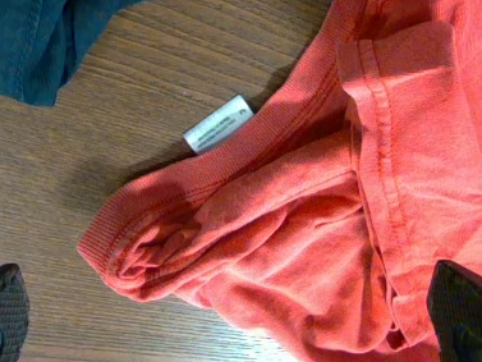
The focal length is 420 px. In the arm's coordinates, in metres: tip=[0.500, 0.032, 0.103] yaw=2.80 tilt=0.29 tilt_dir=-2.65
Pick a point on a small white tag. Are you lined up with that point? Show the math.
Small white tag: pixel (225, 119)
Going straight down, the gripper lands at: (186, 155)
Offset right in the picture ≈ 0.018 m
Offset up in the picture ≈ 0.017 m
Picture right, in the arm's axes = (cos(yaw), sin(yaw)) = (cos(2.80), sin(2.80)) = (-0.942, 0.335)
Picture up, in the arm's axes = (-sin(yaw), cos(yaw)) = (-0.335, -0.942)
Move = offset right * picture right + offset up * picture up = 0.018 * (-0.942, 0.335) + 0.017 * (-0.335, -0.942) = (-0.023, -0.010) m
New position = tip + move = (0.500, 0.032) + (-0.023, -0.010) = (0.477, 0.022) m
Distance to move = sqrt((-0.023)^2 + (-0.010)^2) = 0.025 m
Lined up (within 0.02 m)? 0.025 >= 0.02, so no
